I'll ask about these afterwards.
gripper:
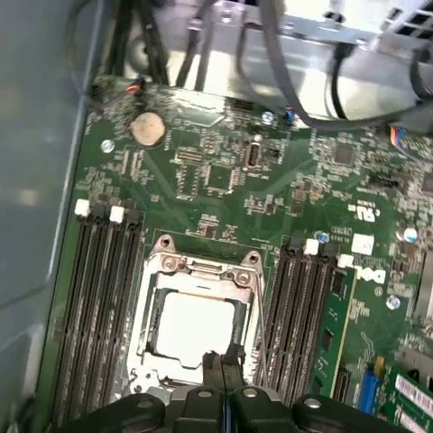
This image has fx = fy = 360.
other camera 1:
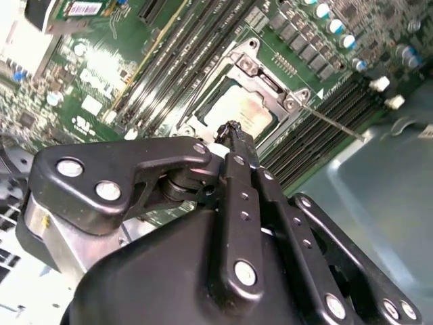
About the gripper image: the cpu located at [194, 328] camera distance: 0.22 m
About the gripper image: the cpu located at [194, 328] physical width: 0.04 m
